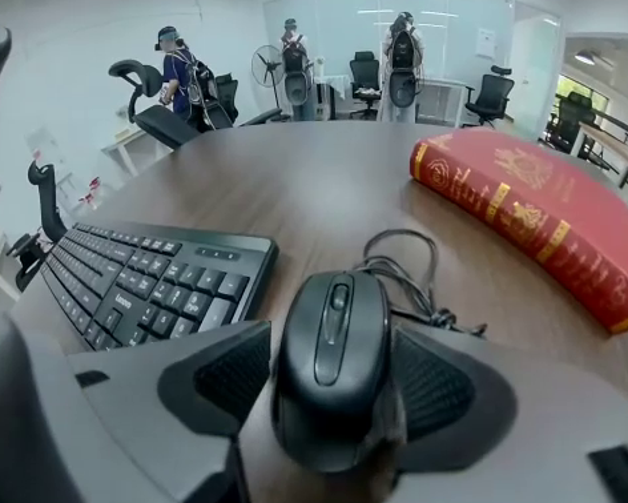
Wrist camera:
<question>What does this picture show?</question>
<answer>A gripper is around a black computer mouse on a brown table, with a black keyboard, a thick red book, and people and office chairs in the background.</answer>
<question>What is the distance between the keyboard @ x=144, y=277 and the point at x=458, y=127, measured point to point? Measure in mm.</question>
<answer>Approx. 3244 millimetres.</answer>
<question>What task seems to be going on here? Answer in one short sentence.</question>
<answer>The gripper seems to be picking up or placing a computer mouse on the table.</answer>
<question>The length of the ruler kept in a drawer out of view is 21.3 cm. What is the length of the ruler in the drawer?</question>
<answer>21.3 cm</answer>
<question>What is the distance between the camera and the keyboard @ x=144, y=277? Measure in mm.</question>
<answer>Approx. 139 millimetres.</answer>
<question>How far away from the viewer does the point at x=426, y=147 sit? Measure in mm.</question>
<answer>Approx. 181 millimetres.</answer>
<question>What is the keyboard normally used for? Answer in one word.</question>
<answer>Typing</answer>
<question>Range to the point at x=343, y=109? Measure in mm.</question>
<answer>Approx. 3021 millimetres.</answer>
